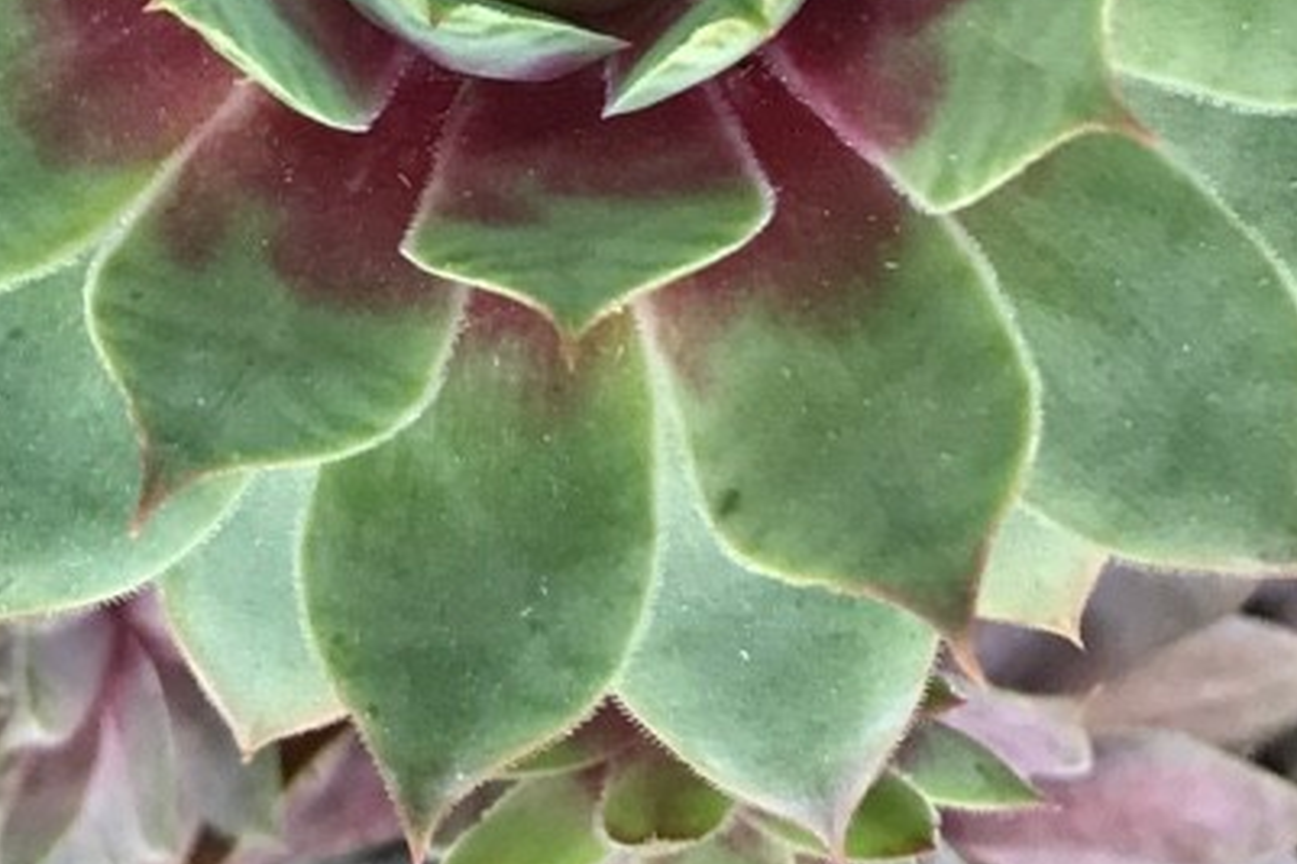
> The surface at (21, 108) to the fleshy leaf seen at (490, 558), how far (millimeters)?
approx. 40 mm
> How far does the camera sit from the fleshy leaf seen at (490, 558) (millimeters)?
approx. 347 mm
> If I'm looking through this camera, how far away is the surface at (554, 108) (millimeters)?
approx. 354 mm
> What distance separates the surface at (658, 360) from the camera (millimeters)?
approx. 351 mm
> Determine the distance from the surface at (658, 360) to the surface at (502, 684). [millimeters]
approx. 22 mm
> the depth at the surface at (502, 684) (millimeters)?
approx. 342 mm
